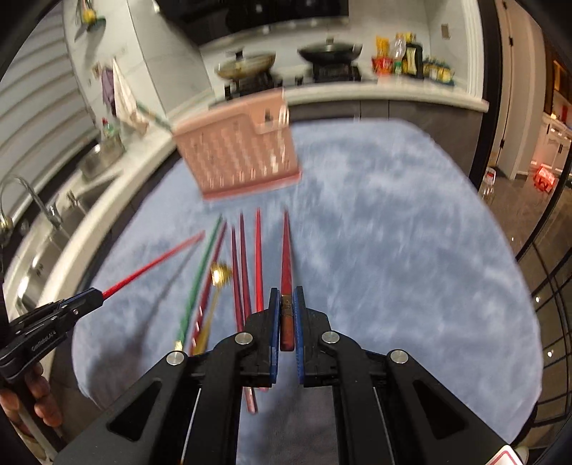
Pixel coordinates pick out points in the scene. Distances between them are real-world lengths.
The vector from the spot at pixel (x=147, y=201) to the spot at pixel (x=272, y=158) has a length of 14 inches.
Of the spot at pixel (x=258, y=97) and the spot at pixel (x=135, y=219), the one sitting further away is the spot at pixel (x=135, y=219).
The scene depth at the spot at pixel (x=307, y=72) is 41 inches.
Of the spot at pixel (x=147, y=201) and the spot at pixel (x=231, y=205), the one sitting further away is the spot at pixel (x=147, y=201).
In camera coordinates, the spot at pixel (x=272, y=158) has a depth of 13 inches.
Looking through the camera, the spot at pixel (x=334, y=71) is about 32 inches away.
